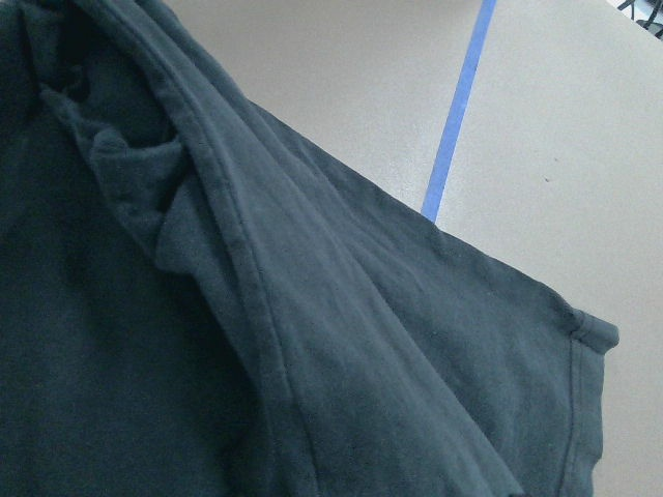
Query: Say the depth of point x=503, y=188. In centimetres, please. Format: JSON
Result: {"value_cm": 29.0}
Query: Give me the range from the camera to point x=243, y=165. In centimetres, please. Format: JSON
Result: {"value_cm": 15.2}
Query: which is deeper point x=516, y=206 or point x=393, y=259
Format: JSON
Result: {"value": "point x=516, y=206"}
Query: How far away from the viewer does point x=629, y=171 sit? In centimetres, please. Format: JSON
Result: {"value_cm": 34.5}
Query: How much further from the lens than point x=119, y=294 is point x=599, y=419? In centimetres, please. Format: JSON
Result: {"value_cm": 8.8}
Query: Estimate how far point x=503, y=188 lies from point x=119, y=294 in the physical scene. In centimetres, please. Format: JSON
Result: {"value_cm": 22.2}
